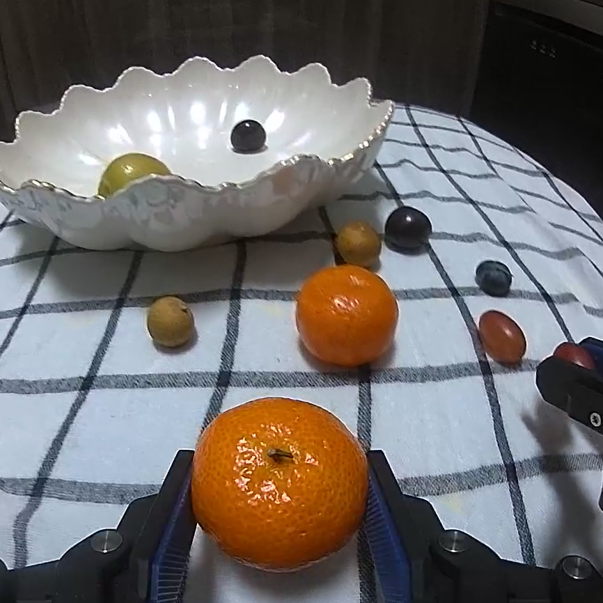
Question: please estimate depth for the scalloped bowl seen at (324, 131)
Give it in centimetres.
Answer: Approximately 30.8 centimetres.

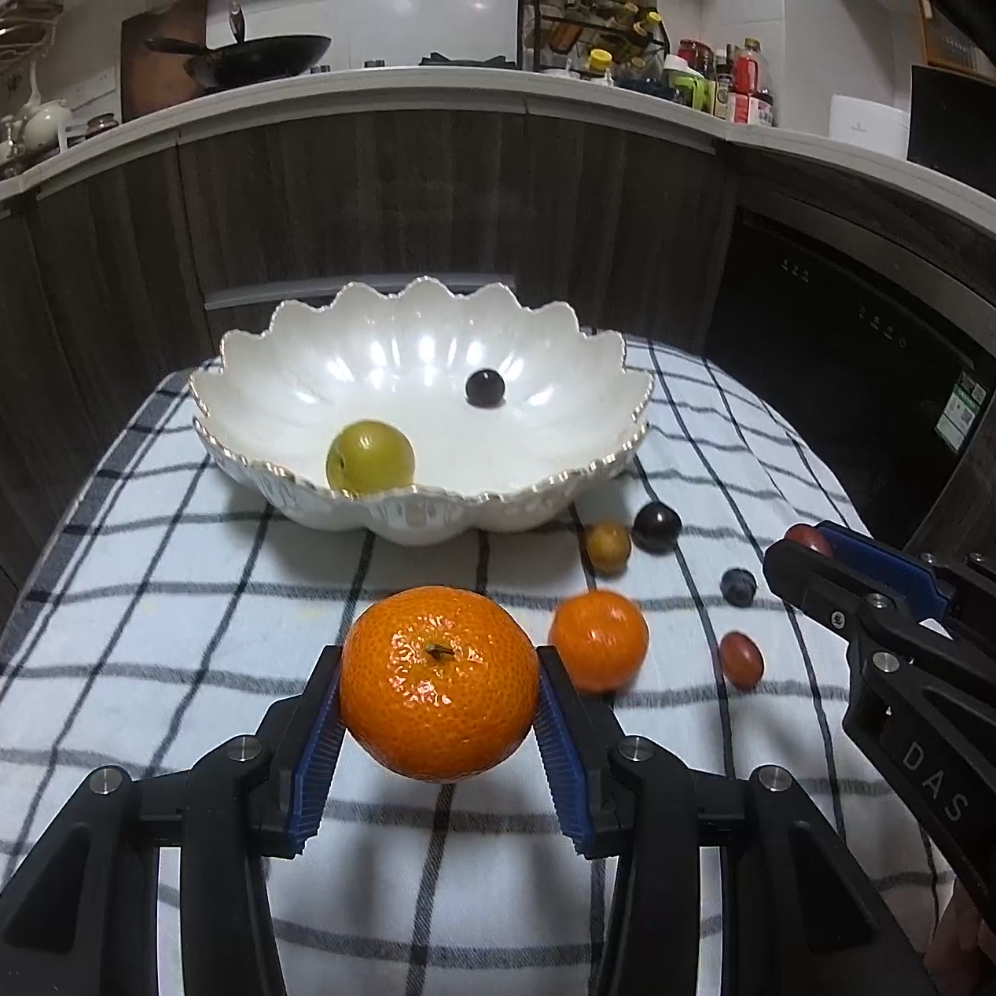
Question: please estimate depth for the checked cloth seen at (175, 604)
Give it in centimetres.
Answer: Approximately 22.5 centimetres.

